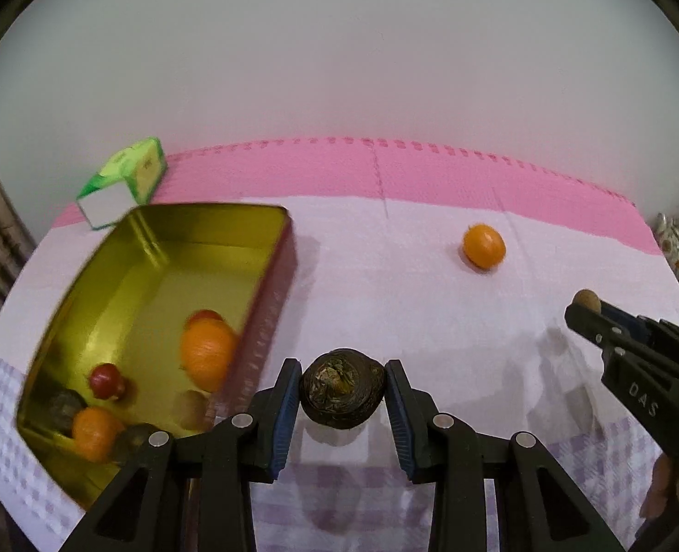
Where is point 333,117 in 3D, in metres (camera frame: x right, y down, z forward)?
(-0.009, -0.231, 0.367)

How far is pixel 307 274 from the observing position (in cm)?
22.3

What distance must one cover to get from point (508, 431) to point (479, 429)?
0.023 meters

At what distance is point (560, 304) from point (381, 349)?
17.8 centimetres

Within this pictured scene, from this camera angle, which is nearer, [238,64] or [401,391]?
[401,391]

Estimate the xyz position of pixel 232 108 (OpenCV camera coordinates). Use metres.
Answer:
(-0.161, -0.255, 0.351)

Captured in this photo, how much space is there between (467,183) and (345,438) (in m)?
0.318

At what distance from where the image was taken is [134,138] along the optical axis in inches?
14.40

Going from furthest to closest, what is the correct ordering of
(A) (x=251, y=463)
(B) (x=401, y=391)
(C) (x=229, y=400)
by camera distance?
(C) (x=229, y=400), (B) (x=401, y=391), (A) (x=251, y=463)

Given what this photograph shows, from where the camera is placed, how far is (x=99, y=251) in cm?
18.3

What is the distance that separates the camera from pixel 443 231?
25.8 cm

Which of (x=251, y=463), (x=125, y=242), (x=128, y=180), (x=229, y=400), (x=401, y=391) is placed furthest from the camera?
(x=128, y=180)

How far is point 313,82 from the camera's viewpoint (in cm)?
32.6

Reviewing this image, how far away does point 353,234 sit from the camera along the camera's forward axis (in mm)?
253

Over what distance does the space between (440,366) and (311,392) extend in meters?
0.104

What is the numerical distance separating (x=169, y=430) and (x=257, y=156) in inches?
13.71

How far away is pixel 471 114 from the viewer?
34.0 centimetres

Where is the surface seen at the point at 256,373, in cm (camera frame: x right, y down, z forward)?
(-4.9, 5.7, 15.6)

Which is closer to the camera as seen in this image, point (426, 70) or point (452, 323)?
point (452, 323)

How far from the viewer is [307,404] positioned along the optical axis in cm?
10.3

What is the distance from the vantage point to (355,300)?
207mm

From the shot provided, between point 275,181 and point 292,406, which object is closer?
point 292,406

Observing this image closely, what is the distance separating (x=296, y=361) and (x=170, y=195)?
32.5 cm
